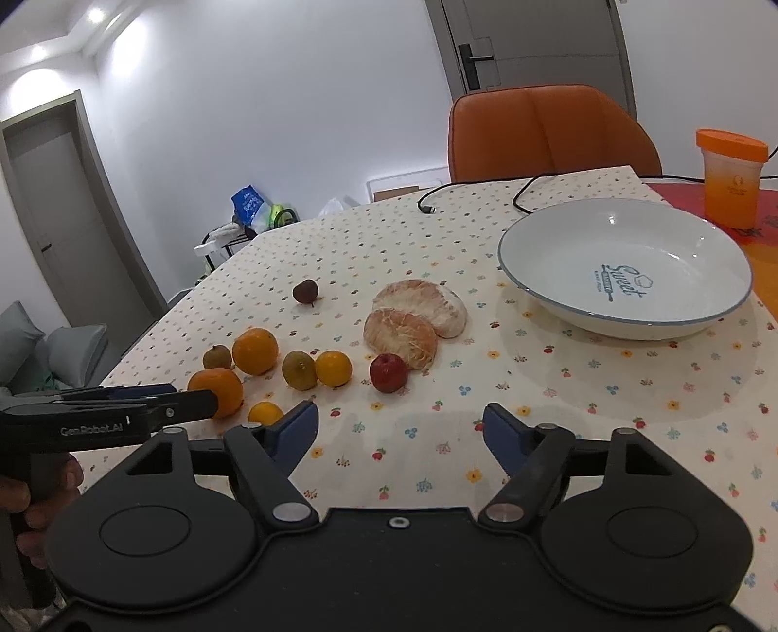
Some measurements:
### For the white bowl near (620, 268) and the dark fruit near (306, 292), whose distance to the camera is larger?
The dark fruit is further.

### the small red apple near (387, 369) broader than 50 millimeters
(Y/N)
N.

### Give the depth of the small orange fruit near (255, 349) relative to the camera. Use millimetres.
The small orange fruit near (255, 349) sits about 261 millimeters away.

